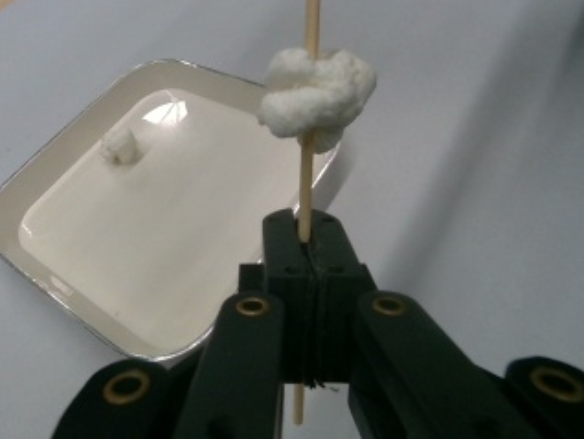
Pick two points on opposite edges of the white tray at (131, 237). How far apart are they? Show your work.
Physical size ≈ 15.0 cm
Opposite edges: (66, 307), (247, 82)
Size in pixels = √((247 - 66)² + (307 - 82)²) = 289 px
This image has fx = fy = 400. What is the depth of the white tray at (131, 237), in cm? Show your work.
Distance = focal length · physical size / size in pixels = 400 · 15.0 / 289 = 20.8 cm
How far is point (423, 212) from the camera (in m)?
0.18
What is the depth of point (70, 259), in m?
0.20
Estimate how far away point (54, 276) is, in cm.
19.5
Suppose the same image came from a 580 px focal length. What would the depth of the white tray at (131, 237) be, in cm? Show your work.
Distance = focal length · physical size / size in pixels = 580 · 15.0 / 289 = 30.1 cm
